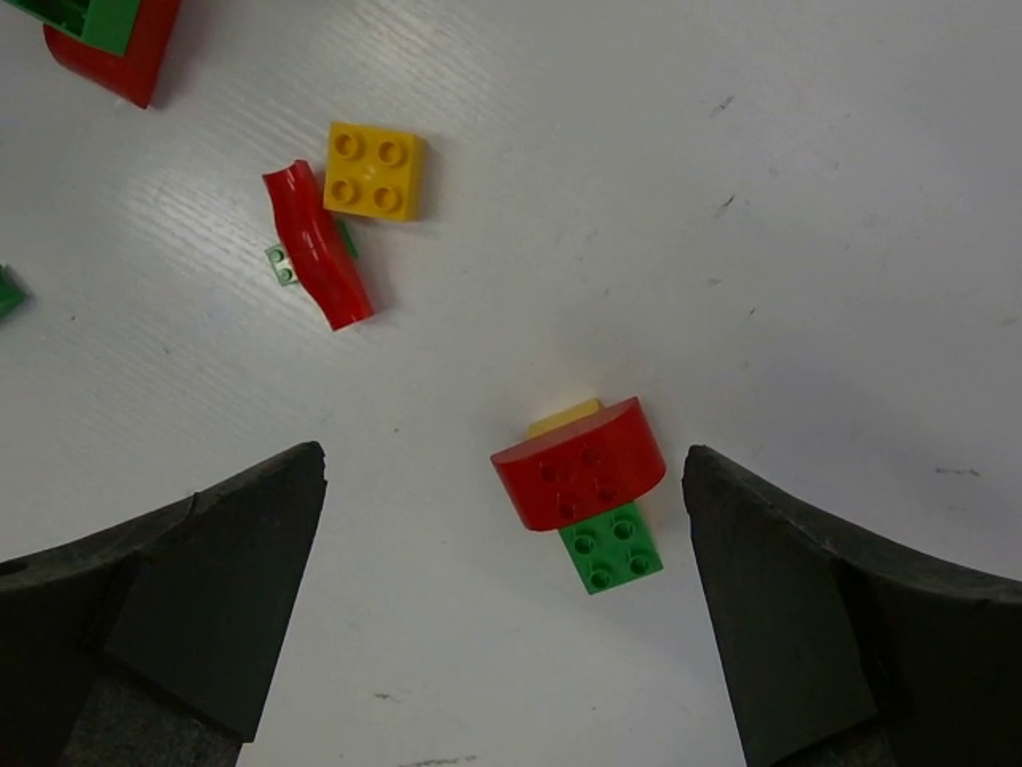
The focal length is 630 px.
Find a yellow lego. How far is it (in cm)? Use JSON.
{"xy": [374, 163], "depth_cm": 22.7}
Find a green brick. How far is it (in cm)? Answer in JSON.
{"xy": [612, 547], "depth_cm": 24.0}
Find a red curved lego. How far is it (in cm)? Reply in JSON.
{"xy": [594, 464], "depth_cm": 23.1}
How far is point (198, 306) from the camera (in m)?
0.27
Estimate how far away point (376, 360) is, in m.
0.27
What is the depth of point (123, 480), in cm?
29.0
